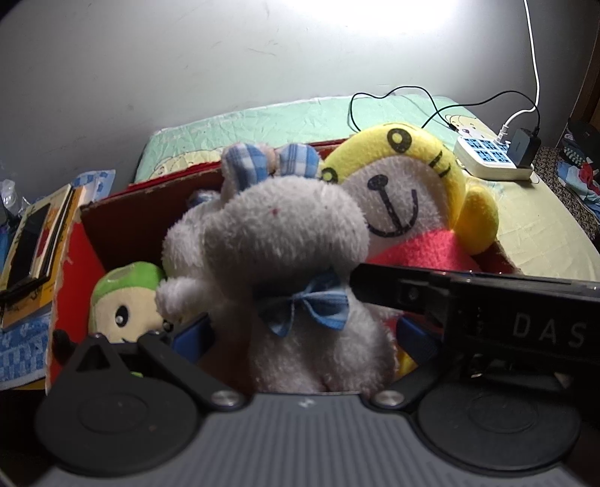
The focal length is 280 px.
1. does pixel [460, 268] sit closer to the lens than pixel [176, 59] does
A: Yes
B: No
A
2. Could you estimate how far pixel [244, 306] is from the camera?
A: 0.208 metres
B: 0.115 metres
B
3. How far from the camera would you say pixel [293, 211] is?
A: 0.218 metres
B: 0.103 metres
B
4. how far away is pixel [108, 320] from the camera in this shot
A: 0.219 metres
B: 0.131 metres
B
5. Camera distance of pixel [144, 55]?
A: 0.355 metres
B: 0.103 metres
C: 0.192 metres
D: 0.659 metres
A
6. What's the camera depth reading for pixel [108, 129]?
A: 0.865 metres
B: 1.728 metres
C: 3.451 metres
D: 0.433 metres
D
